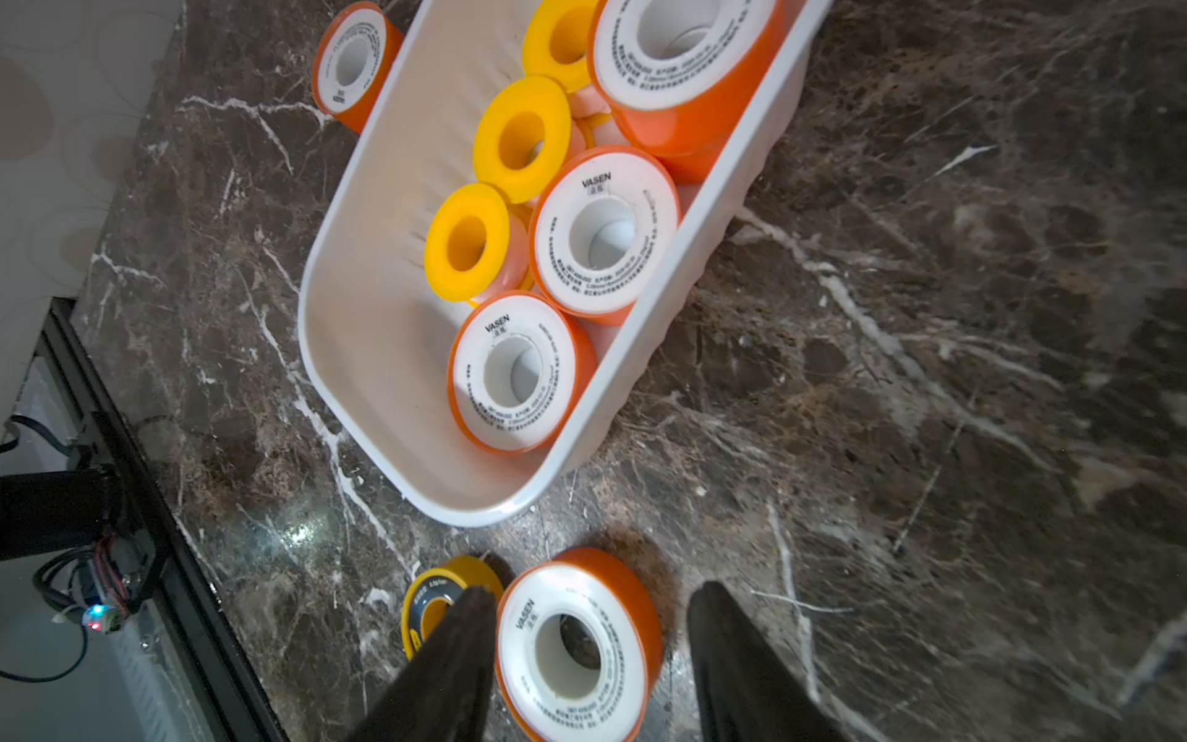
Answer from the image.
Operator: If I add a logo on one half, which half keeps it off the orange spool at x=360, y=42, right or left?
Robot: right
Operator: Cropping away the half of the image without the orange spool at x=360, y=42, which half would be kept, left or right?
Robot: left
